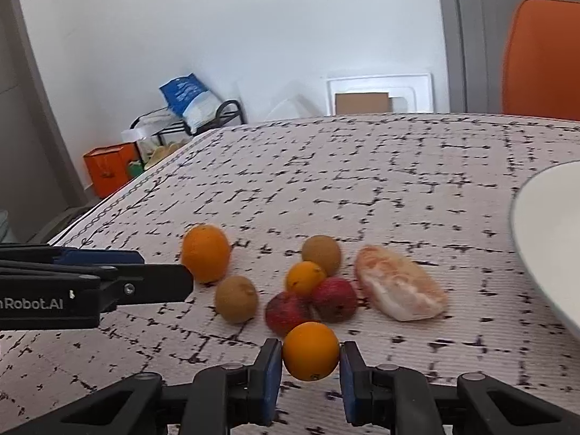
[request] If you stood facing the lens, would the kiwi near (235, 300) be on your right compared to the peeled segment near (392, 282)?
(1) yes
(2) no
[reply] 1
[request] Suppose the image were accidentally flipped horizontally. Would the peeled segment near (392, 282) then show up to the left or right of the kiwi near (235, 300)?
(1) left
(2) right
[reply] 1
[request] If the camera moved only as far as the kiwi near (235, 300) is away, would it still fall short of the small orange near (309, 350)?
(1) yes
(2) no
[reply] 2
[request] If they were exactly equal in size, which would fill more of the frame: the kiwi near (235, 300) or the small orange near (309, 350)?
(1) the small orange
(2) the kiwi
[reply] 1
